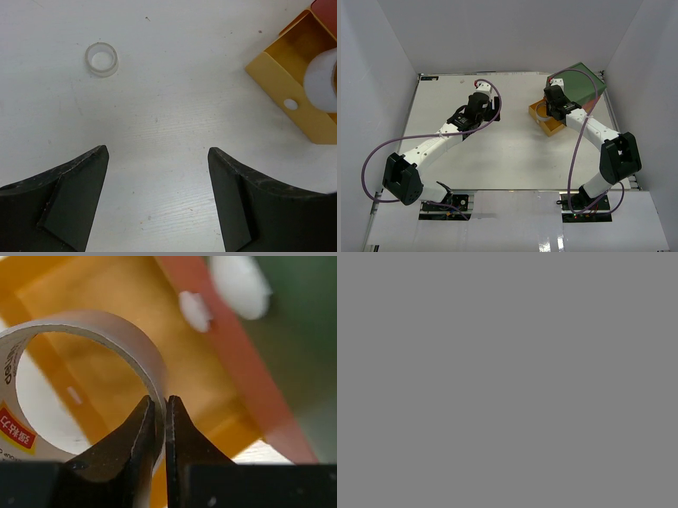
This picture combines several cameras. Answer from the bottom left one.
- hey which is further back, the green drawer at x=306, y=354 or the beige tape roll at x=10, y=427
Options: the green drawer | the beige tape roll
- the beige tape roll
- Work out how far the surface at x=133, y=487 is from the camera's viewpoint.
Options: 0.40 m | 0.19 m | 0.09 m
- 0.09 m
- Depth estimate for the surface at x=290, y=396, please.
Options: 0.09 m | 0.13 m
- 0.13 m
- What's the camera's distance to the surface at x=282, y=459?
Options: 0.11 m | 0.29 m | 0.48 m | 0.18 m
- 0.29 m
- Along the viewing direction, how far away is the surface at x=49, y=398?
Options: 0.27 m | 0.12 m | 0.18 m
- 0.27 m
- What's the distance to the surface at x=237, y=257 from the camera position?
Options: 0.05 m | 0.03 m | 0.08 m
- 0.08 m
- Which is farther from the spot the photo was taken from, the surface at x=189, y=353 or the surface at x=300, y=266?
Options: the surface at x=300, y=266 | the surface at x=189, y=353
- the surface at x=189, y=353
